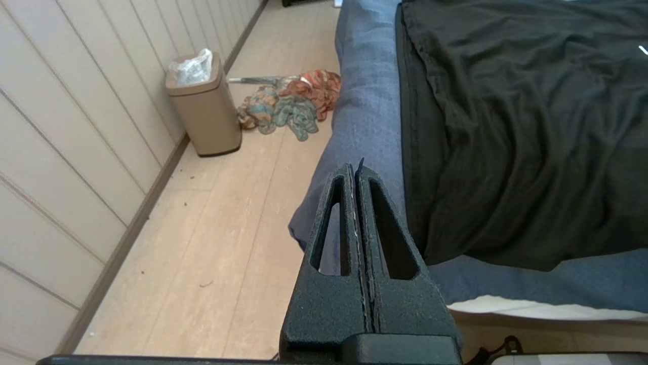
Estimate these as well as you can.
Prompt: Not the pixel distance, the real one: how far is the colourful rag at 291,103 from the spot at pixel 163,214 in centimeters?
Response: Just about 68.3 cm.

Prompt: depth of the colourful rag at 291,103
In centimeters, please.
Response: It's roughly 143.3 cm from the lens.

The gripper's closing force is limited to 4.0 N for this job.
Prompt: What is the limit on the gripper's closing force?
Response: 4.0 N

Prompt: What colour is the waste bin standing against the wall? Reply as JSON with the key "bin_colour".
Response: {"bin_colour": "brown"}

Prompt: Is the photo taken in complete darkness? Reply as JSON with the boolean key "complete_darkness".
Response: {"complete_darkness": false}

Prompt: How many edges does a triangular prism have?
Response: A triangular prism has nine edges.

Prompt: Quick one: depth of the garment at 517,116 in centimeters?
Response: Roughly 36.0 cm from the viewpoint.

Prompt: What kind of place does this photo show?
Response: It shows an indoor room with a bed beside a light-coloured floor.

